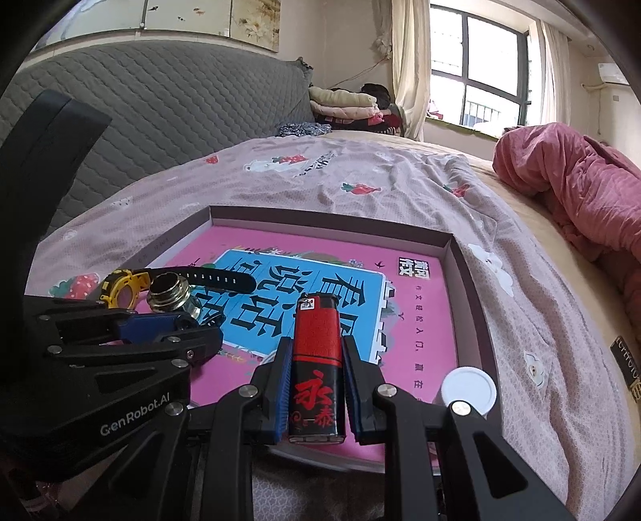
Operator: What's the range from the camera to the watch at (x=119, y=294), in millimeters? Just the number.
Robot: 153
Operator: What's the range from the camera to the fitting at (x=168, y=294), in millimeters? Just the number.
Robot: 151
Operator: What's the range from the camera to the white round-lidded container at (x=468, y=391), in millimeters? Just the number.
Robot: 77
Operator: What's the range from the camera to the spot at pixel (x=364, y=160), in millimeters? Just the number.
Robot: 587
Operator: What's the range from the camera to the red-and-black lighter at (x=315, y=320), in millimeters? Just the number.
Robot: 120
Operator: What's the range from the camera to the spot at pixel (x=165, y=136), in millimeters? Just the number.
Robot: 600
